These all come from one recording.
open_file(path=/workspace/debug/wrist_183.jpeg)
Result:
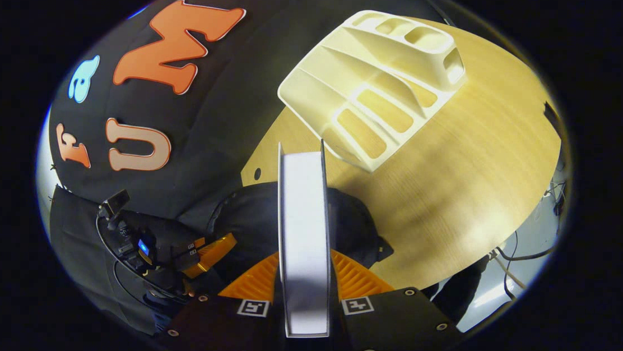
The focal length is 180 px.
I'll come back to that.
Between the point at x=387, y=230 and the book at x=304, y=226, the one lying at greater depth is the point at x=387, y=230.
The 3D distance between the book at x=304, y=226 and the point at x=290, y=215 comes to 1.2 cm.
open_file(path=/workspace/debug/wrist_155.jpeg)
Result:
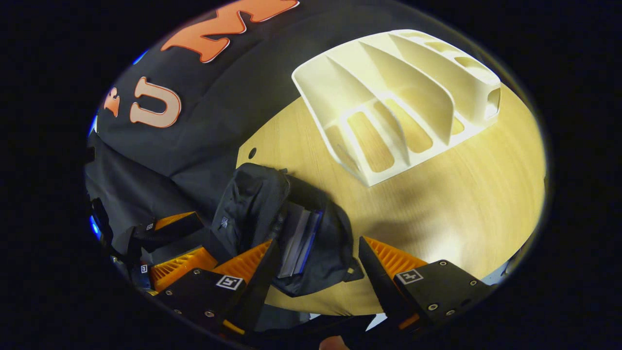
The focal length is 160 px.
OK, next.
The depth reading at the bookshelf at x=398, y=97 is 24.4 cm.
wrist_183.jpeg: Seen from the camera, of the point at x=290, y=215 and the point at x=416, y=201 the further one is the point at x=416, y=201.
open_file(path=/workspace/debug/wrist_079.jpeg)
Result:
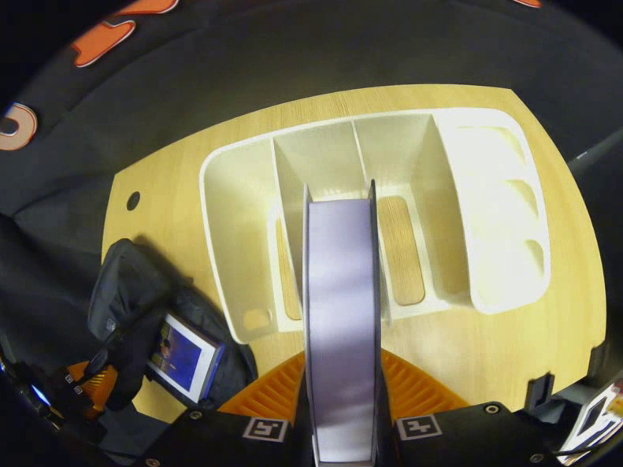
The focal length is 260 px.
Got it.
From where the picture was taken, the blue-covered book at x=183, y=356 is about 36.2 cm away.
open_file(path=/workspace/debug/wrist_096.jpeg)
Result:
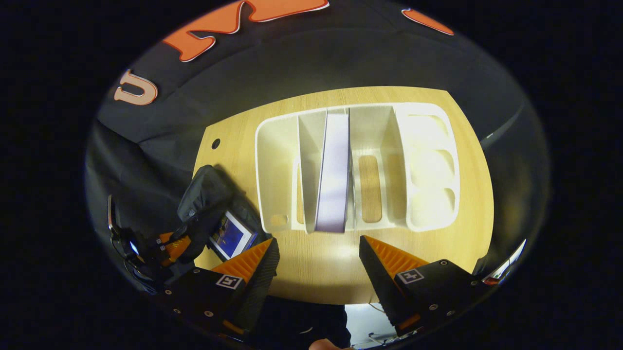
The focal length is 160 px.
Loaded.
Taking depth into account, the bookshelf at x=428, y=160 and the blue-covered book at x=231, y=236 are 53.1 cm apart.
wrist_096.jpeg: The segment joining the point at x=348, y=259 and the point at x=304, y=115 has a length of 36.4 cm.
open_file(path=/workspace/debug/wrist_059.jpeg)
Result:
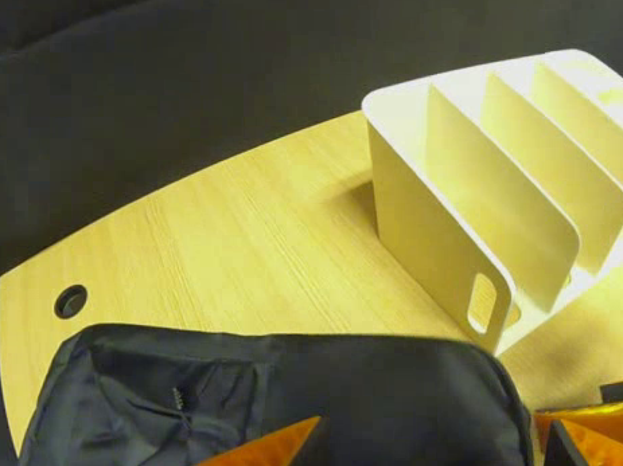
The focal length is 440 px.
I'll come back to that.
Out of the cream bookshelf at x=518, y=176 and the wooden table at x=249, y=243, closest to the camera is the cream bookshelf.
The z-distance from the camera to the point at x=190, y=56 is 51.4 cm.
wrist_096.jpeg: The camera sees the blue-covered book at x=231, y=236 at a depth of 40.2 cm.
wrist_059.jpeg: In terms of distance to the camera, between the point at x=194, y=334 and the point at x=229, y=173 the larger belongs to the point at x=229, y=173.
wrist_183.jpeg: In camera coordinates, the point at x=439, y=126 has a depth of 25.9 cm.
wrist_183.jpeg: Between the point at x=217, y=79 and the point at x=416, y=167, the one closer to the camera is the point at x=416, y=167.
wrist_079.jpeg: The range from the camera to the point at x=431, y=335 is 30.2 cm.
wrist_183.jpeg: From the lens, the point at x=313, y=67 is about 33.1 cm away.
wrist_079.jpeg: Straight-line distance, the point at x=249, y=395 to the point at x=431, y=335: 30.5 cm.
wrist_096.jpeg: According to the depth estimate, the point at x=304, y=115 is 25.2 cm from the camera.
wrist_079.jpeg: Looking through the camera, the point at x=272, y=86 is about 40.2 cm away.
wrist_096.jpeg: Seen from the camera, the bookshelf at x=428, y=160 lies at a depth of 19.8 cm.
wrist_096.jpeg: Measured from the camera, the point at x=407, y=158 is 19.5 cm away.
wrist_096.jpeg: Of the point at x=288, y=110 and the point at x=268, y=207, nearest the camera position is the point at x=268, y=207.
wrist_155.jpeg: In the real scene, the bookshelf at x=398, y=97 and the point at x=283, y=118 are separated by 38.3 cm, point to point.
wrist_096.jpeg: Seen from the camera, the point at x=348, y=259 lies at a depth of 31.9 cm.
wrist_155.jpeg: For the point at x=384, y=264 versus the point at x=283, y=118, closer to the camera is the point at x=384, y=264.
